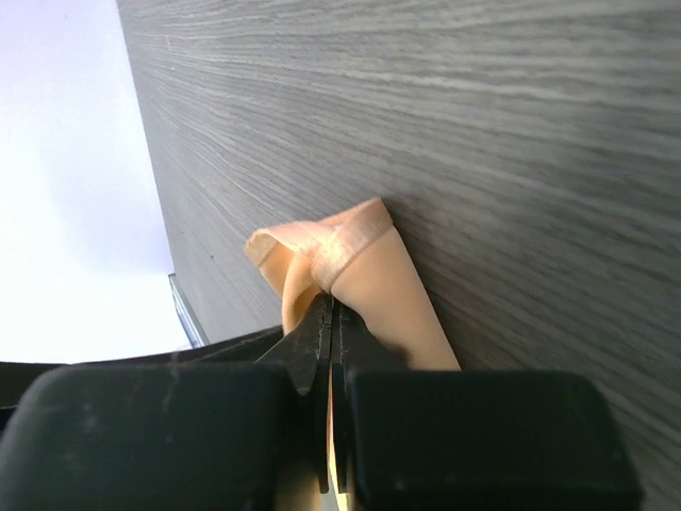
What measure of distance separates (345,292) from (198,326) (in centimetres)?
49.7

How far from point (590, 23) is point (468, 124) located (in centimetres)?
2.9

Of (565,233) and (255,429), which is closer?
(255,429)

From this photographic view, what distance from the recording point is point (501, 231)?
0.298ft

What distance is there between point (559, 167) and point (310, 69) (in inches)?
3.80

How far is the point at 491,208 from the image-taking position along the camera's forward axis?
0.092 meters

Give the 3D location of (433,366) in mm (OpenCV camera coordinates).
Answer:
(23, 29, 106)

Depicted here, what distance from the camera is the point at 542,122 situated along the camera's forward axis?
77 millimetres

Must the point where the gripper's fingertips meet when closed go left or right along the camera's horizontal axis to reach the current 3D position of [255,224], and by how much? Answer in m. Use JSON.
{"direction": "left", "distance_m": 0.046}

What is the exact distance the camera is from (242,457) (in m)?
0.032

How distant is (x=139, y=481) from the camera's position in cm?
3.0

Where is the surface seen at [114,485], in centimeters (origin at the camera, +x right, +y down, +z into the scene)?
(-1.6, 1.6, 2.9)

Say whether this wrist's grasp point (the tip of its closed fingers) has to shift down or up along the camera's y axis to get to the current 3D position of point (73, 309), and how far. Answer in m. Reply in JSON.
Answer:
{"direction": "down", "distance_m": 0.067}

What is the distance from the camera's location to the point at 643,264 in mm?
68

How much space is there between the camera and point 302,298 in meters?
0.132

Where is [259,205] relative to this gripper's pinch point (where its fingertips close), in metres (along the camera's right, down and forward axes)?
(-0.042, -0.044, 0.076)

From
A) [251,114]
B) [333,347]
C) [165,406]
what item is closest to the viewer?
[165,406]

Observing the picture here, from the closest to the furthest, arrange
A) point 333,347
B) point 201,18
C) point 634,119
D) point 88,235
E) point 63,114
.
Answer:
point 634,119
point 333,347
point 201,18
point 63,114
point 88,235

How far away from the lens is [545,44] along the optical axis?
0.237ft

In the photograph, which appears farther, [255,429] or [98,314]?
[98,314]

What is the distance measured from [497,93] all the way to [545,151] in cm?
1.6

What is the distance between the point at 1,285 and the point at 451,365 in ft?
2.257

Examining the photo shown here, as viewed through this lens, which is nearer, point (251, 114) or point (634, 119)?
point (634, 119)

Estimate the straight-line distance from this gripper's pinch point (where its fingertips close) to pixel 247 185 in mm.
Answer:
112

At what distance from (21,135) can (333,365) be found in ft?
2.013

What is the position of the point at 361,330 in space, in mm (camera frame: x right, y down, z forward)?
(5, 19, 106)

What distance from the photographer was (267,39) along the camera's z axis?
0.165m
